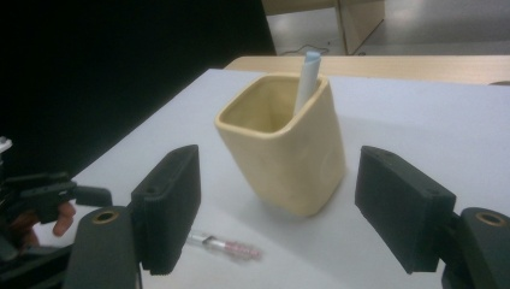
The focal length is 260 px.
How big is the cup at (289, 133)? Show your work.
Physical span: about 13.3 cm
Endpoints: (257, 80), (328, 199)
Span in pixels = sqrt((328 - 257)^2 + (199 - 80)^2) = 139 px
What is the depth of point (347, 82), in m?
0.396
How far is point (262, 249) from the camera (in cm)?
24.7
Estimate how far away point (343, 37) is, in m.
1.669
